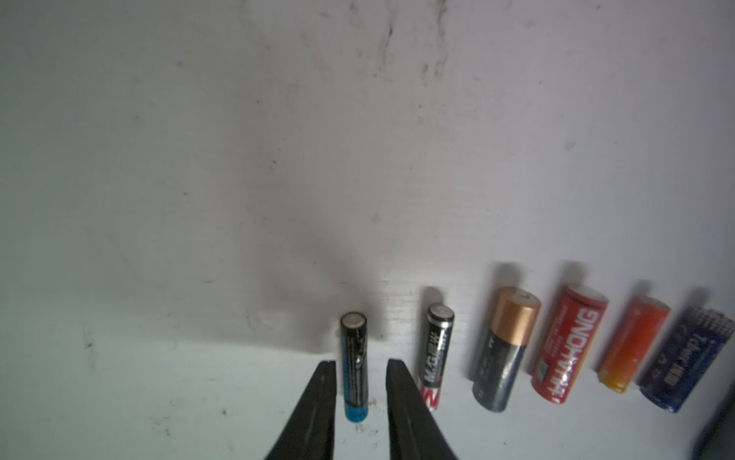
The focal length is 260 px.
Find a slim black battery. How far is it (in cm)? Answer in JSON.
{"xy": [353, 358], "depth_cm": 9.4}
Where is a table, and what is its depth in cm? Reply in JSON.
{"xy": [198, 199], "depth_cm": 8.0}
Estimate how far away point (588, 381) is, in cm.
12.6
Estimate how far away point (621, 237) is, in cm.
10.3
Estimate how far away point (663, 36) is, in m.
0.08
